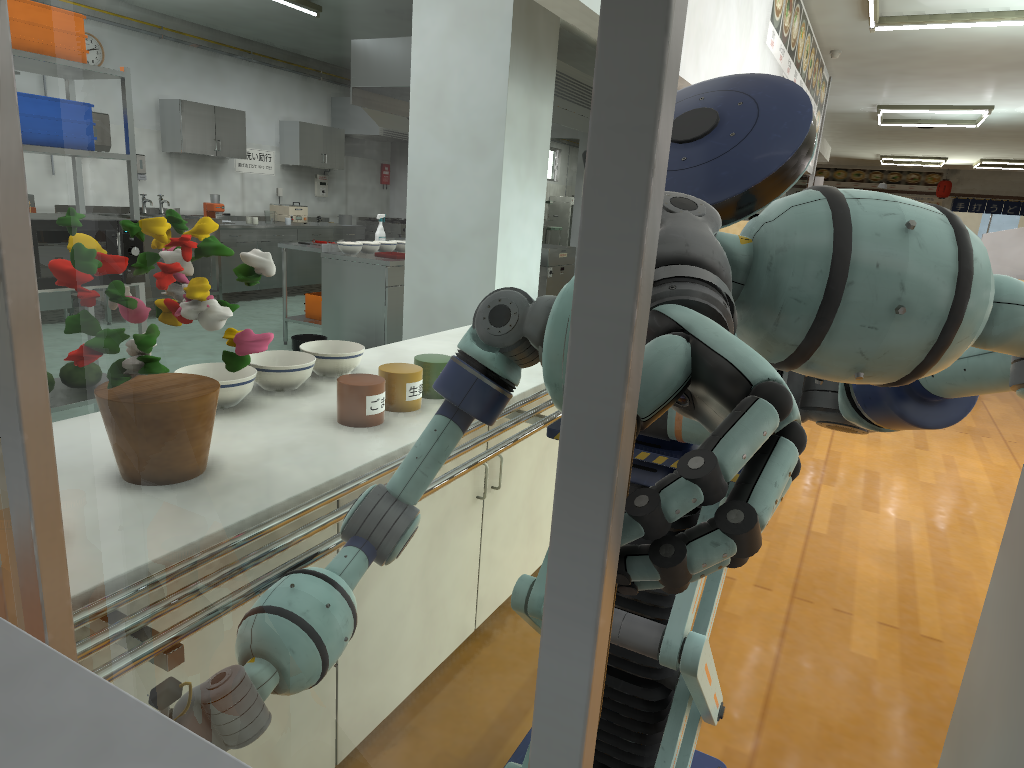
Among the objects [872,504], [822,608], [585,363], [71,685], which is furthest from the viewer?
[872,504]

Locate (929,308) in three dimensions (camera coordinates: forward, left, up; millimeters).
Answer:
(383, -234, 42)

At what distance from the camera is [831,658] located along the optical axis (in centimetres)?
208.3

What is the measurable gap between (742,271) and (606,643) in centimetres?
25.9

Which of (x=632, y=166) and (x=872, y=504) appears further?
(x=872, y=504)

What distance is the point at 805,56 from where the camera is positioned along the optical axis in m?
5.50

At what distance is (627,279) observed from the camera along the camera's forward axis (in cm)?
20.7

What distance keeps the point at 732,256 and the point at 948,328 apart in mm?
125

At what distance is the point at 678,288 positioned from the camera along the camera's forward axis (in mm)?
354

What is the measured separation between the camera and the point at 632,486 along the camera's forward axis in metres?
0.92

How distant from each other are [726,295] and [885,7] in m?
5.84

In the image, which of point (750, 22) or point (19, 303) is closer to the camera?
point (19, 303)

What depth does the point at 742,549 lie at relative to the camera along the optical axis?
26.0 cm

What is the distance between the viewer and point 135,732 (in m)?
0.26

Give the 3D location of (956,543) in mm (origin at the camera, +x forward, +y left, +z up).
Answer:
(2919, -1896, -680)

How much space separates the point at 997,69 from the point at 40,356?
27.411 ft

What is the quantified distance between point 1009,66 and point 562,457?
819.0 cm

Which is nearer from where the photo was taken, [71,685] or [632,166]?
[632,166]

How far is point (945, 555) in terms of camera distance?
2803 millimetres

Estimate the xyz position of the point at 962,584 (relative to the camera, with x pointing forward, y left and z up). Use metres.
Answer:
(2.581, -1.699, -0.756)

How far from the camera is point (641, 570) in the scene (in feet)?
0.86

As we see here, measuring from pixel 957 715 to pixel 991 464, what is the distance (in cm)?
461.6

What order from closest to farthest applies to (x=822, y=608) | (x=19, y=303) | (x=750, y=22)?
1. (x=19, y=303)
2. (x=822, y=608)
3. (x=750, y=22)
